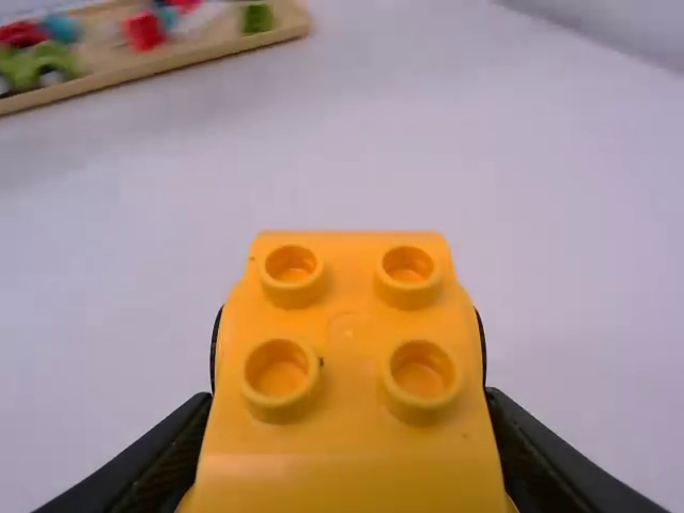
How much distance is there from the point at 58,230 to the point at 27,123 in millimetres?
183

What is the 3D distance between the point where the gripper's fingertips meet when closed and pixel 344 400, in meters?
0.04

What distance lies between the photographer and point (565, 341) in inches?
7.42

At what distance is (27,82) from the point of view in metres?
0.40

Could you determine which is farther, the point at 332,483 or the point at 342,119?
the point at 342,119

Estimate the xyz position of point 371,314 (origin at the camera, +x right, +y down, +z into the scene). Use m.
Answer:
(0.005, 0.009, 0.069)

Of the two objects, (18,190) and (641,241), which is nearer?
(641,241)

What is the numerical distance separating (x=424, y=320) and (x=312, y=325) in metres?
0.02

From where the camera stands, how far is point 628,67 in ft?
1.17

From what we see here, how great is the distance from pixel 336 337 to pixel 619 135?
313mm

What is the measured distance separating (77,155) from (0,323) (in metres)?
0.17

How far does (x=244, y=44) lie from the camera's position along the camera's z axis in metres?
0.44

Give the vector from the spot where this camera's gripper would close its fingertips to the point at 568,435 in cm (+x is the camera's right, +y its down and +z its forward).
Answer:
(8.7, 3.3, 6.7)

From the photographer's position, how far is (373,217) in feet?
0.84

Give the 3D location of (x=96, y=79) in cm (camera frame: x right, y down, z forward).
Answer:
(-24.4, -18.0, 41.1)

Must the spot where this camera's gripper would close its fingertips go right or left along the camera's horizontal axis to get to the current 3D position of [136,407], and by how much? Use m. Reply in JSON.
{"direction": "left", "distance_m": 0.093}

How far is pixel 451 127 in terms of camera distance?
1.030 feet

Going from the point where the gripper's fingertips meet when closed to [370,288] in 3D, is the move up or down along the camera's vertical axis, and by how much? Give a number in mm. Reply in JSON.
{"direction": "up", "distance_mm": 30}

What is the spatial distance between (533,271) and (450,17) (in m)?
0.37

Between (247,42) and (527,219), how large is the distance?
354 mm

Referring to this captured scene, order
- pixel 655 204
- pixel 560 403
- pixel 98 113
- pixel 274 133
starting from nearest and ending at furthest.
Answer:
pixel 560 403, pixel 655 204, pixel 274 133, pixel 98 113

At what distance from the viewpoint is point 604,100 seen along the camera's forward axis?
1.057ft

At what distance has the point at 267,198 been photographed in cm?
27.8

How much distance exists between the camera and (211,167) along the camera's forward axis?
0.31 meters

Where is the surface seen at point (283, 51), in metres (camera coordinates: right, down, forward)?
(-0.063, -0.221, 0.439)

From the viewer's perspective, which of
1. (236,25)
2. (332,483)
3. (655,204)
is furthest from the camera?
(236,25)

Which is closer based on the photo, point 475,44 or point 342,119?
point 342,119
